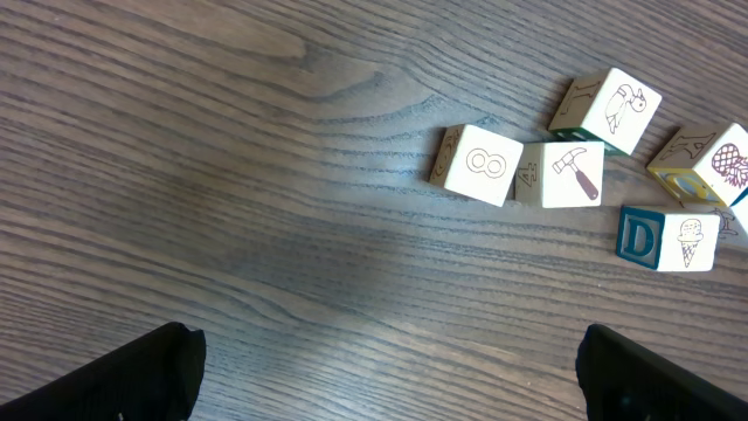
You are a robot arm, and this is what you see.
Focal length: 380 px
Does the bird cube near column 609, row 104 measure less than 90 millimetres from side to side? Answer yes or no.
yes
depth from camera for the hammer cube near column 559, row 171
I need it in mm.
The camera is 173 millimetres from the hammer cube near column 559, row 171.
Work out how far the bird cube near column 609, row 104 is from the camera's viewpoint. I need it in mm.
It's 171 millimetres away.
